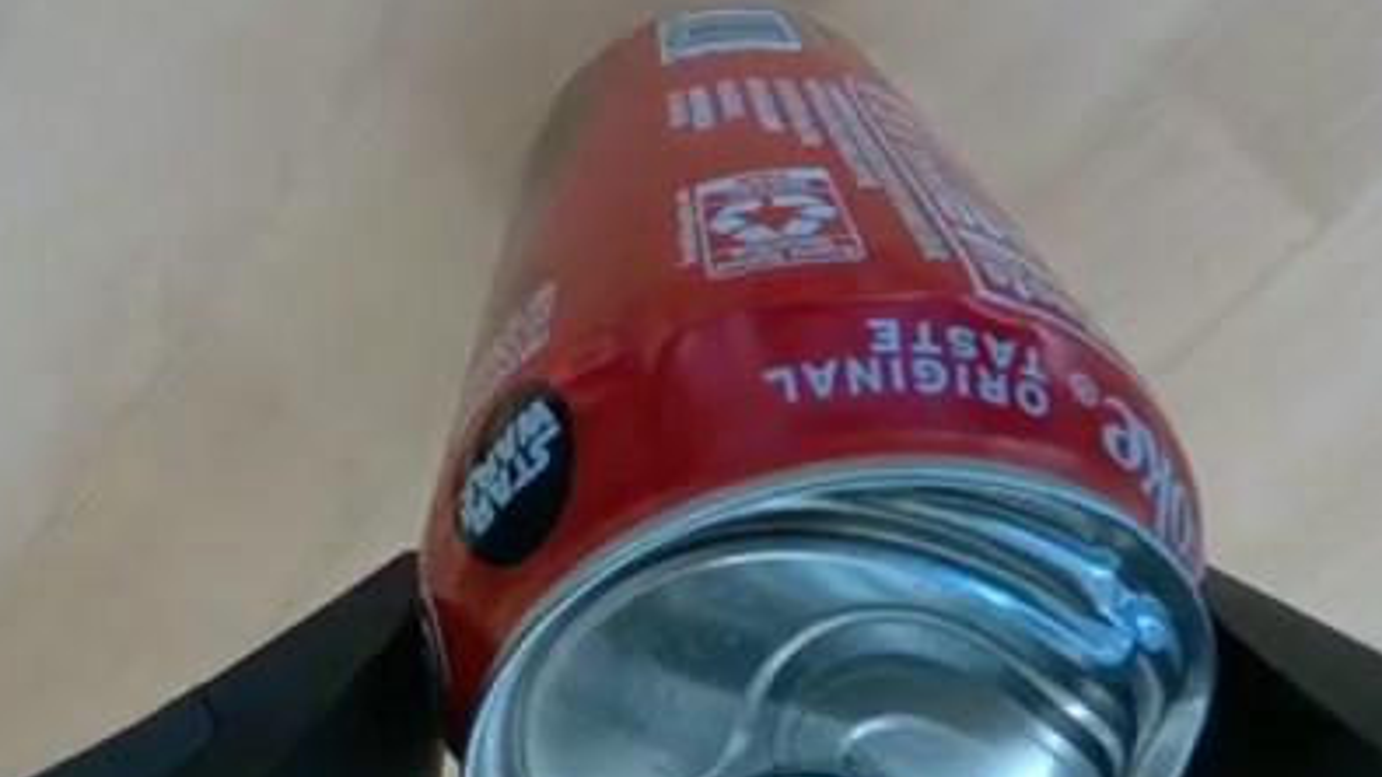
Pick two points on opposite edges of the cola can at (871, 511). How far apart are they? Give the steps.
Physical size: about 5.3 cm
Opposite edges: (432, 511), (1198, 511)
Apparent size = 1198 - 432 = 766 px
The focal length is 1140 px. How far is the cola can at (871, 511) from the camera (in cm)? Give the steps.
Distance = focal length * physical size / apparent size = 1140 * 5.3 / 766 = 7.9 cm
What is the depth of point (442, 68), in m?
0.177
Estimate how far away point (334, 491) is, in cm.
20.6
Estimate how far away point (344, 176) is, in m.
0.183
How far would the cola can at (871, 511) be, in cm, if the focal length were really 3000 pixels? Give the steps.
Distance = focal length * physical size / apparent size = 3000 * 5.3 / 766 = 20.8 cm
